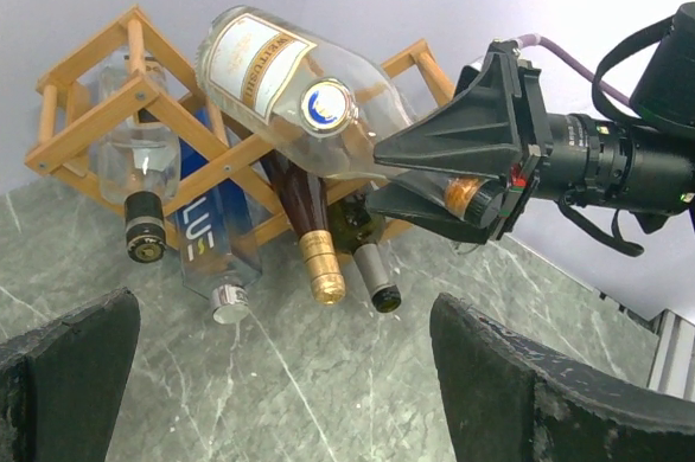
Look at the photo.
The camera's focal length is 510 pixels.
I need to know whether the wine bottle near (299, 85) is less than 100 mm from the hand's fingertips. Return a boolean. False
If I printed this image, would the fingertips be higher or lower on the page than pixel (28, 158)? Lower.
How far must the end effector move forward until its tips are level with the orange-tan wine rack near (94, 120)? 245 mm.
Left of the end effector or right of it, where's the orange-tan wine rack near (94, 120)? Left.
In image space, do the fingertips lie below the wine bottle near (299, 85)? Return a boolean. True.
